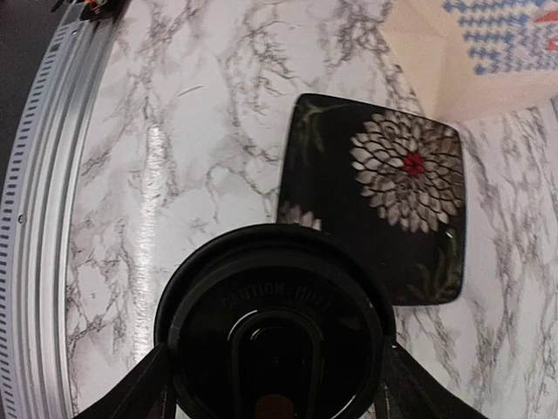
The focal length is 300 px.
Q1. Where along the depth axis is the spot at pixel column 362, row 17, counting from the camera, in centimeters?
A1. 34.5 centimeters

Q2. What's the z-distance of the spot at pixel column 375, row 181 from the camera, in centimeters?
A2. 28.5 centimeters

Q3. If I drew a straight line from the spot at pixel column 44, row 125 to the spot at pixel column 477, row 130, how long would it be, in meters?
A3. 0.555 meters

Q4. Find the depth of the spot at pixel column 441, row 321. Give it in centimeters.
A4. 26.8 centimeters

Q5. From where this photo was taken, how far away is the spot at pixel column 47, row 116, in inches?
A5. 11.7 inches

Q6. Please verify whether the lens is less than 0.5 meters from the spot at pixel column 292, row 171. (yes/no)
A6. yes

